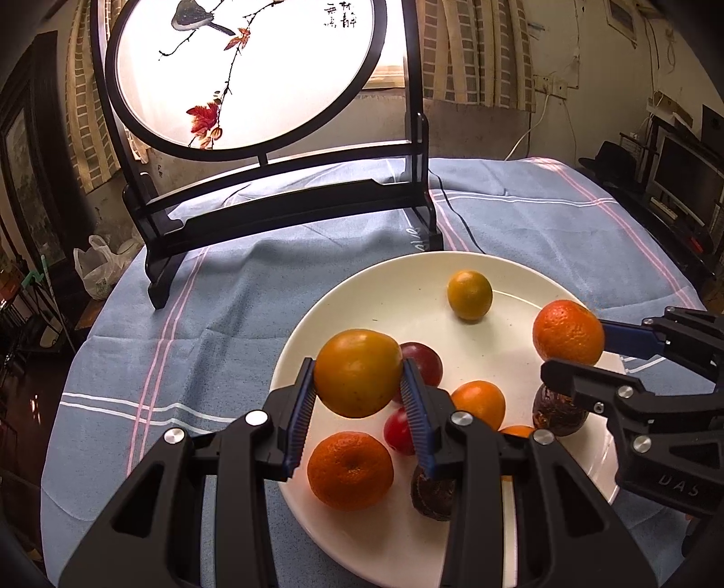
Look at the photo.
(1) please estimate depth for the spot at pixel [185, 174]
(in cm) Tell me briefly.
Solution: 87.4 centimetres from the camera.
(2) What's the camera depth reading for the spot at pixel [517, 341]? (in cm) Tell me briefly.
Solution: It's roughly 19.6 centimetres from the lens.
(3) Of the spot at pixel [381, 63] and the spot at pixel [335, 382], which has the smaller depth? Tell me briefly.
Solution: That would be the spot at pixel [335, 382].
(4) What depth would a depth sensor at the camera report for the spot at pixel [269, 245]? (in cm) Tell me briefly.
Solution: It's roughly 32.0 centimetres from the lens.
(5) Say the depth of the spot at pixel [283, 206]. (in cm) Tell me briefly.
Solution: Approximately 30.0 centimetres.
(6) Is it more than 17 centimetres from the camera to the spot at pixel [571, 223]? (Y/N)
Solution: Y
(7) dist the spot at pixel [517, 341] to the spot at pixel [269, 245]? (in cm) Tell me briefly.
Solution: Looks like 28.3 centimetres.
